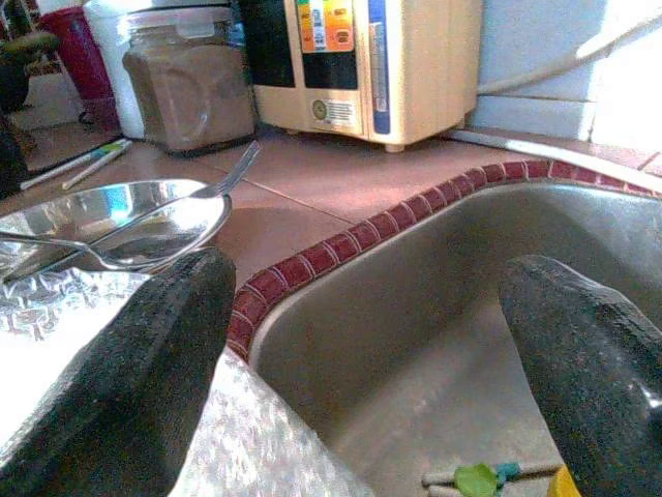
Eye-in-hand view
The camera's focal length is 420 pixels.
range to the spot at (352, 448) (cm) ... 30.0
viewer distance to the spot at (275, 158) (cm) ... 42.5
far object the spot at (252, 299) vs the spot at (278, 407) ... spot at (252, 299)
